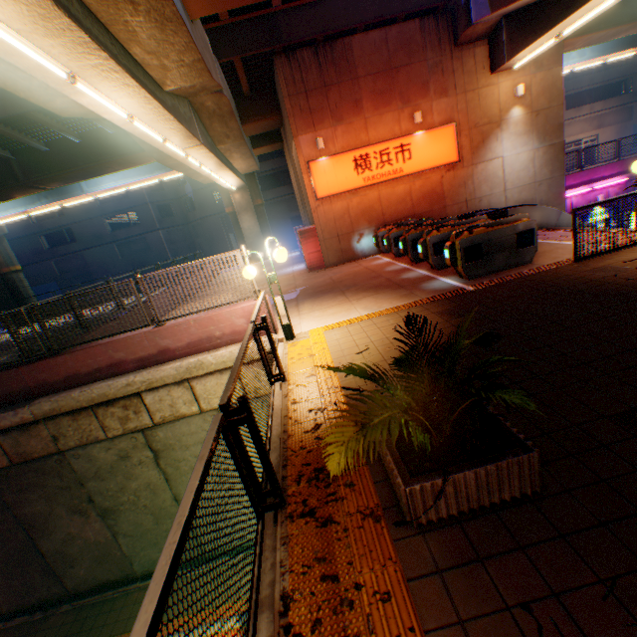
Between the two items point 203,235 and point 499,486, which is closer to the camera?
point 499,486

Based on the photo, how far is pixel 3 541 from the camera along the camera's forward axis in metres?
8.62

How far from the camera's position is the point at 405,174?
47.3 ft

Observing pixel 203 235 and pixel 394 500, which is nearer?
pixel 394 500

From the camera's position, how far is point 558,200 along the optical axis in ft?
51.2

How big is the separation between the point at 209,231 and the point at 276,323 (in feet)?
110

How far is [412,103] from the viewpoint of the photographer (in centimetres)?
1381

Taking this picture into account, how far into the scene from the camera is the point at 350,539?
253 centimetres

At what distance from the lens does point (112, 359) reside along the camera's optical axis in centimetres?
764

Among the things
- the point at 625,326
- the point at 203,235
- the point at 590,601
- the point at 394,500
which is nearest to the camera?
the point at 590,601

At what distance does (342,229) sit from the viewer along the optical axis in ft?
49.4

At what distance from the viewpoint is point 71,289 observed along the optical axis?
139ft

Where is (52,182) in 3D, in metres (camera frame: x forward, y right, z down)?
(17.09, -14.29, -7.29)

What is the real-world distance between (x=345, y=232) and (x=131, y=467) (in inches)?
478

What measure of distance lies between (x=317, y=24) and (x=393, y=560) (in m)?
17.1

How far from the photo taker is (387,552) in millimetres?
2367

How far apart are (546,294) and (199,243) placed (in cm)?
4007

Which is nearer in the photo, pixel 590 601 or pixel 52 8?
pixel 590 601

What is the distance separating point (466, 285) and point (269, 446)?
617 cm

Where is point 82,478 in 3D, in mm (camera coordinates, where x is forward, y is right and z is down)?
(8273, -6140, 4150)

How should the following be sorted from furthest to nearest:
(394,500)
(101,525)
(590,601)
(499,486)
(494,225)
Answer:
(101,525)
(494,225)
(394,500)
(499,486)
(590,601)

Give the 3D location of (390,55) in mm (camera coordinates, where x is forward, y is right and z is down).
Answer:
(13234, 2998, -10939)

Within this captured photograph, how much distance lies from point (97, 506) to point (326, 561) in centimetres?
919
